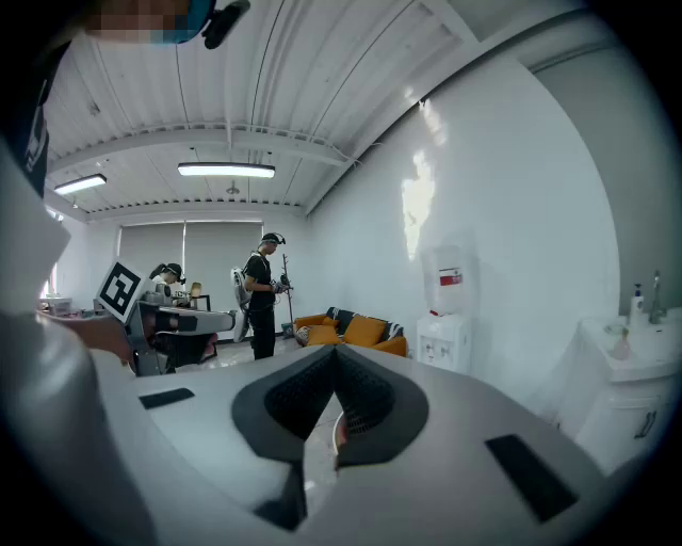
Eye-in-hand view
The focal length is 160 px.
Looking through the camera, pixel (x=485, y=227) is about 0.84m away.
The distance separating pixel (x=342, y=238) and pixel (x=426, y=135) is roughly 1.72m.
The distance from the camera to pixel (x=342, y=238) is 2.46m.
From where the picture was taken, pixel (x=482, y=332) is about 0.87m away.
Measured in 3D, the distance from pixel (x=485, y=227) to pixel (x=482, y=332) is 0.72m.
